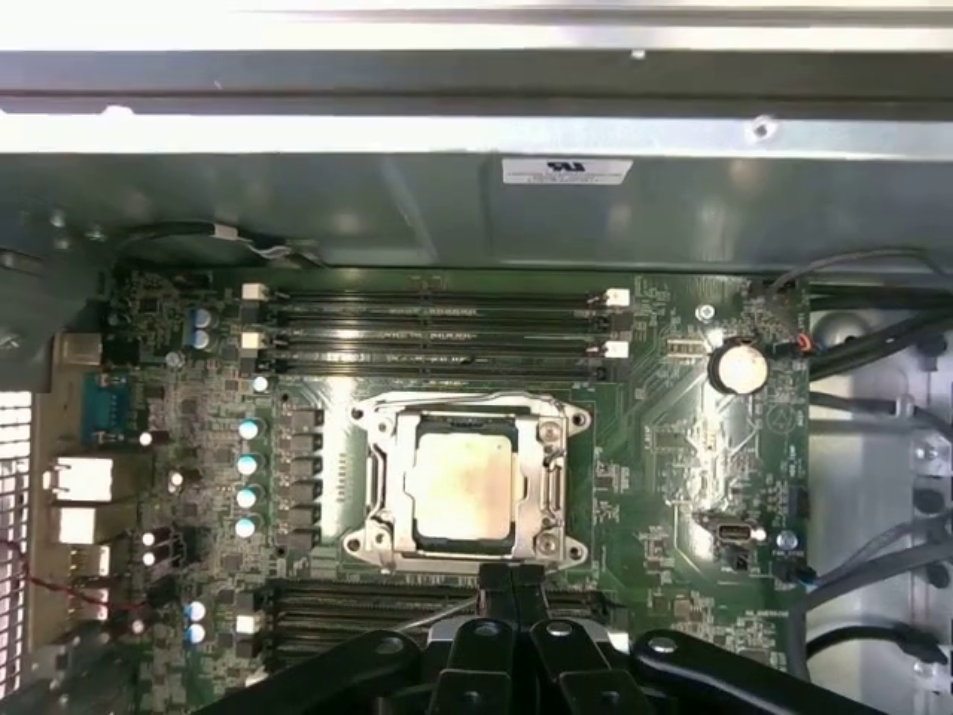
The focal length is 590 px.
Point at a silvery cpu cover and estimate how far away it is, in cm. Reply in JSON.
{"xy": [553, 478], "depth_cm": 24.2}
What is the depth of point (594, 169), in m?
0.141
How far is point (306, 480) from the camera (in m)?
0.252
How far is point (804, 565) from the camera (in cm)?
24.0
